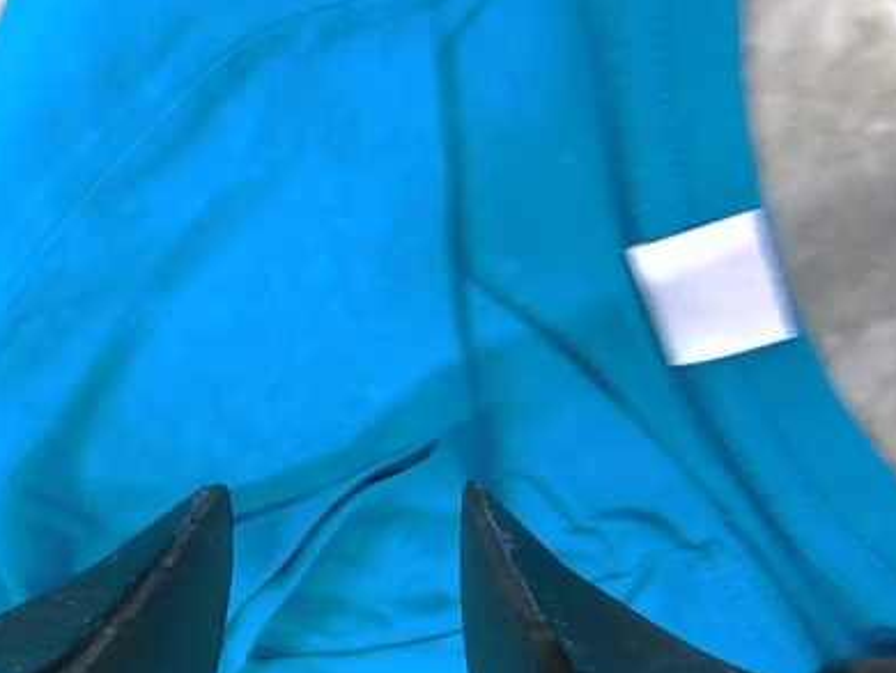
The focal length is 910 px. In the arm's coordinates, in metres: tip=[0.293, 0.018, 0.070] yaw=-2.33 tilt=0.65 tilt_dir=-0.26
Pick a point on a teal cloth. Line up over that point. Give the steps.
Teal cloth: at (272, 207)
Where the gripper would land: (439, 408)
Offset right in the picture ≈ -0.037 m
Offset up in the picture ≈ 0.042 m
Picture right, in the arm's axes = (cos(yaw), sin(yaw)) = (cos(-2.33), sin(-2.33)) = (-0.688, -0.725)
Picture up, in the arm's axes = (-sin(yaw), cos(yaw)) = (0.725, -0.688)
Move = offset right × picture right + offset up × picture up = -0.037 × (-0.688, -0.725) + 0.042 × (0.725, -0.688) = (0.056, -0.002) m
Goal = tip + move = (0.293, 0.018) + (0.056, -0.002) = (0.349, 0.016) m
Length of the move = √(0.056² + (-0.002)²) = 0.056 m
Lined up before the move (within 0.02 m)? 0.056 ≥ 0.02, so no
